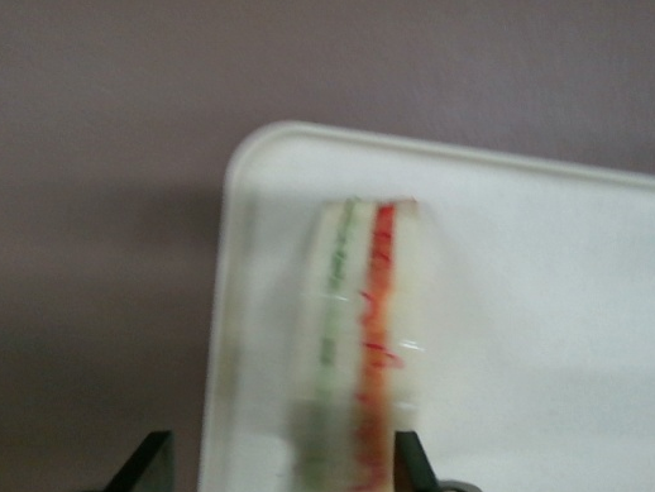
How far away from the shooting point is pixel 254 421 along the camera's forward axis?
25.8 centimetres

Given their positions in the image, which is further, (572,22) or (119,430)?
(119,430)

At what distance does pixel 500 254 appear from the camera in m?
0.248

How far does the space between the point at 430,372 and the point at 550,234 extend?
0.095 m

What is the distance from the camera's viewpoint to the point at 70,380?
259 millimetres

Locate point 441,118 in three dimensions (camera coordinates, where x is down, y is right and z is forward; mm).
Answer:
(-62, 56, 237)

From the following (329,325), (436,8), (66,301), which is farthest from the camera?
(66,301)

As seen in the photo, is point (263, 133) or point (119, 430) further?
point (119, 430)

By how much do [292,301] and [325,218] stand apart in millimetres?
53

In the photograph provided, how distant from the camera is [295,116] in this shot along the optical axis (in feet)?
0.765

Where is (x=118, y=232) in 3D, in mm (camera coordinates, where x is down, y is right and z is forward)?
(-7, -102, 243)

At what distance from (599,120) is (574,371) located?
5.18 inches

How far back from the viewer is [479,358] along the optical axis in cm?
25.8

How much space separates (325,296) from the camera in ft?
0.661

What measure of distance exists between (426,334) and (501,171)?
92mm

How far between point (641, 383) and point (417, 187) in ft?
0.537

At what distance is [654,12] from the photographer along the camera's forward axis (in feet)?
0.757

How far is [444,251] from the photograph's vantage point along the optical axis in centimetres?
24.8

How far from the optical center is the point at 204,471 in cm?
26.0

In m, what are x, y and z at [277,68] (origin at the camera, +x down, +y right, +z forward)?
(-0.082, -0.023, 0.228)

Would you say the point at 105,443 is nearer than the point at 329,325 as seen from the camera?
No

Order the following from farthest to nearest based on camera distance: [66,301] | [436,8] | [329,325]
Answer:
[66,301] > [436,8] > [329,325]

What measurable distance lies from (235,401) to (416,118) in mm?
169
